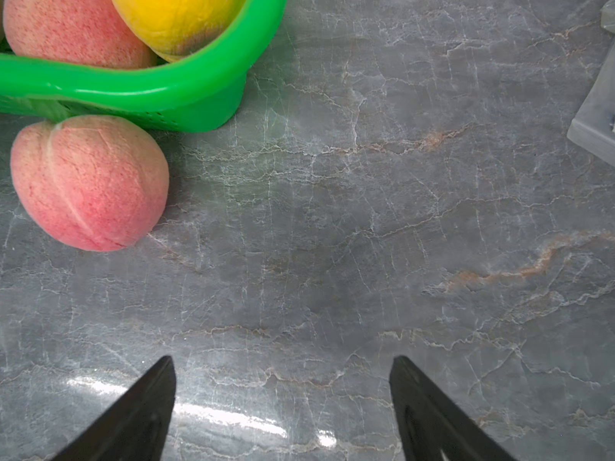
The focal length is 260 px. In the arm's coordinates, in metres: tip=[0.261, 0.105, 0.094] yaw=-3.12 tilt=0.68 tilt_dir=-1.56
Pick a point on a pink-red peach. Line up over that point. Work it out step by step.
Pink-red peach: pixel (89, 165)
Where the gripper would land: (279, 333)
Error right in the image ≈ -0.094 m
Error up in the image ≈ 0.083 m
Image right, in the arm's axes = (cos(yaw), sin(yaw)) = (cos(-3.12), sin(-3.12)) = (-1.000, -0.022)
Image up, in the arm's axes = (-sin(yaw), cos(yaw)) = (0.022, -1.000)
Move = error right · image right + error up · image up = -0.094 · (-1.000, -0.022) + 0.083 · (0.022, -1.000) = (0.096, -0.081) m
Target = tip + move = (0.261, 0.105) + (0.096, -0.081) = (0.357, 0.024) m
Length of the move = √(0.096² + (-0.081)²) = 0.126 m
Lined up before moving (within 0.02 m)? 0.126 ≥ 0.02, so no
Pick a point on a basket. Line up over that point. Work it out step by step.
Basket: pixel (186, 95)
Where the gripper would land: (279, 333)
Error right in the image ≈ -0.039 m
Error up in the image ≈ 0.099 m
Image right, in the arm's axes = (cos(yaw), sin(yaw)) = (cos(-3.12), sin(-3.12)) = (-1.000, -0.022)
Image up, in the arm's axes = (-sin(yaw), cos(yaw)) = (0.022, -1.000)
Move = error right · image right + error up · image up = -0.039 · (-1.000, -0.022) + 0.099 · (0.022, -1.000) = (0.041, -0.098) m
Target = tip + move = (0.261, 0.105) + (0.041, -0.098) = (0.302, 0.007) m
Length of the move = √(0.041² + (-0.098)²) = 0.106 m
Lined up before moving (within 0.02 m)? 0.106 ≥ 0.02, so no
